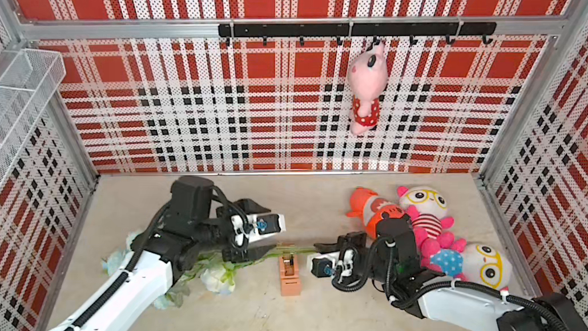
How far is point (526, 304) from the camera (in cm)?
50.6
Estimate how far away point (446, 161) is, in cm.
124.7
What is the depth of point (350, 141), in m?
1.23
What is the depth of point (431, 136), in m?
1.19
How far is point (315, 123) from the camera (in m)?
1.17
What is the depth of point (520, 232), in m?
1.13
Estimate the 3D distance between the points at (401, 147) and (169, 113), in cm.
67.0
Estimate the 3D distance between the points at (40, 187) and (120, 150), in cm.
25.8
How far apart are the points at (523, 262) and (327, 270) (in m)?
0.66
